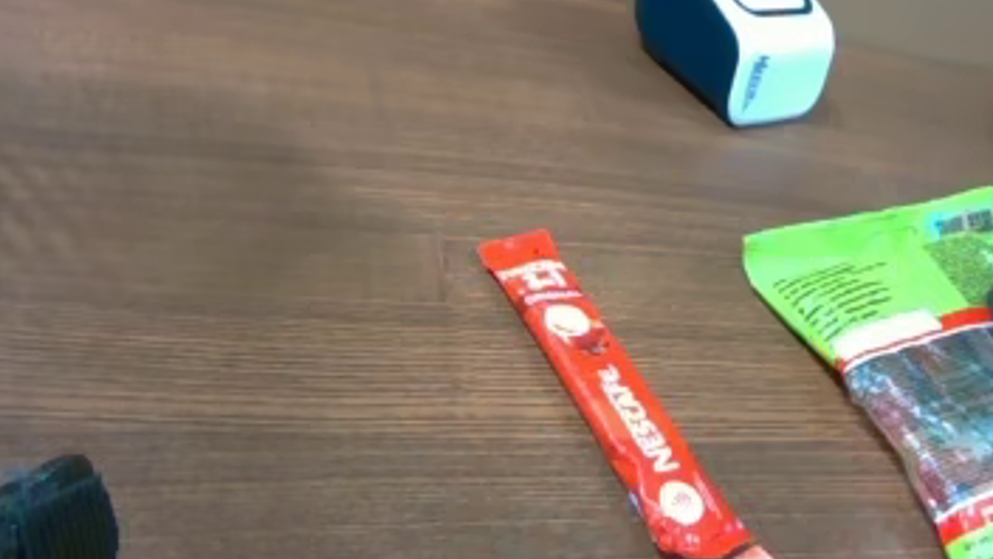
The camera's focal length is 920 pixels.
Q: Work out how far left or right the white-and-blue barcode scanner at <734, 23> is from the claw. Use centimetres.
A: That's 8.7cm to the right.
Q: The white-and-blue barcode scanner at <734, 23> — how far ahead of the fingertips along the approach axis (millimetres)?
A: Roughly 434mm.
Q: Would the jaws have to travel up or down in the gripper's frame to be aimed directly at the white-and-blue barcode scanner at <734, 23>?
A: It's down.
